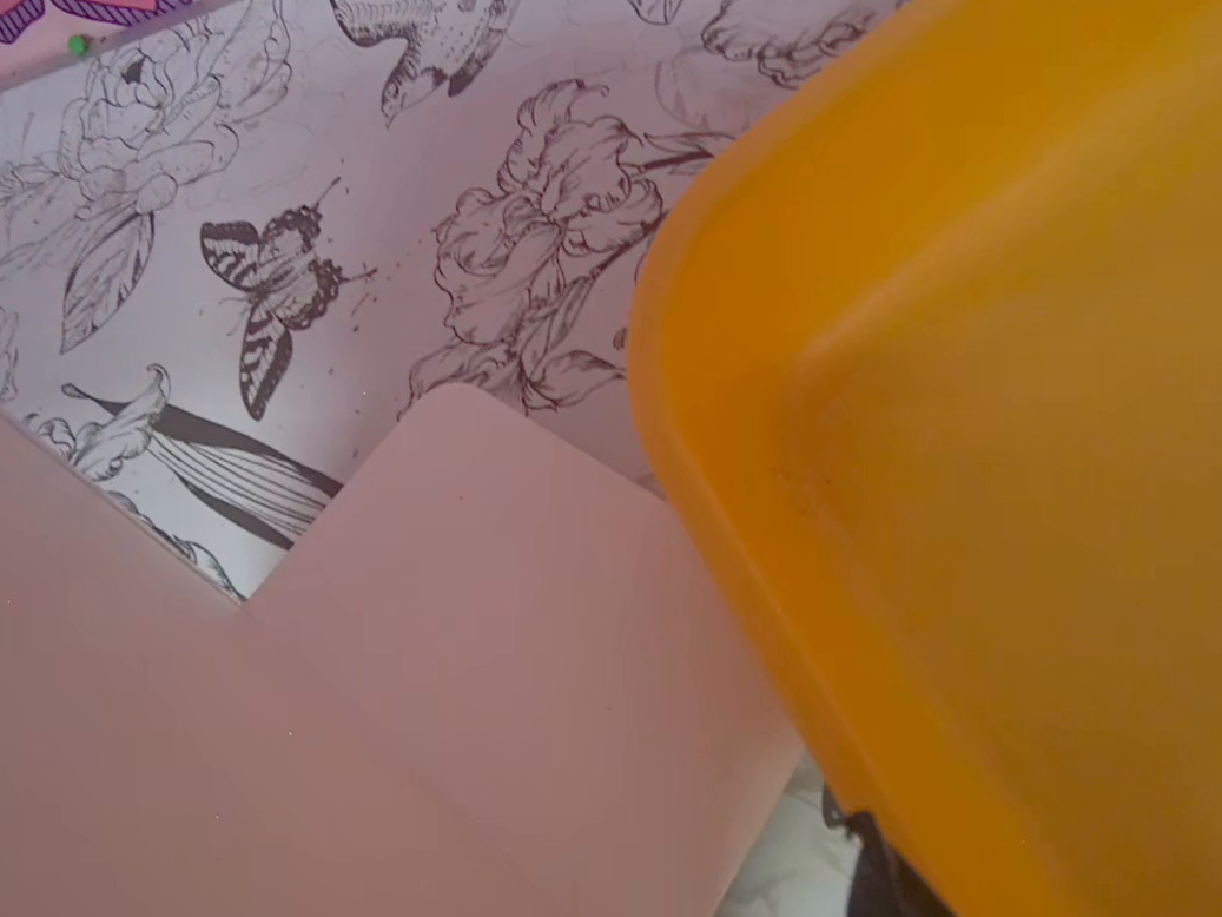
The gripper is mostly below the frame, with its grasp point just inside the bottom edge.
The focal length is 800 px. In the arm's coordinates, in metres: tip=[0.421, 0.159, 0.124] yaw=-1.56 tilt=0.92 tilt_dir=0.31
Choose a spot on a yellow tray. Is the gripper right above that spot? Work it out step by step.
Yellow tray: pixel (1174, 364)
Where the gripper would land: (733, 853)
Error right in the image ≈ 0.108 m
Error up in the image ≈ 0.097 m
Image right, in the arm's axes = (cos(yaw), sin(yaw)) = (cos(-1.56), sin(-1.56)) = (0.011, -1.000)
Image up, in the arm's axes = (-sin(yaw), cos(yaw)) = (1.000, 0.011)
Move = error right × image right + error up × image up = 0.108 × (0.011, -1.000) + 0.097 × (1.000, 0.011) = (0.098, -0.107) m
Target = tip + move = (0.421, 0.159) + (0.098, -0.107) = (0.519, 0.052) m
Distance to move = √(0.098² + (-0.107)²) = 0.145 m
Lined up (within 0.02 m)? 0.145 ≥ 0.02, so no
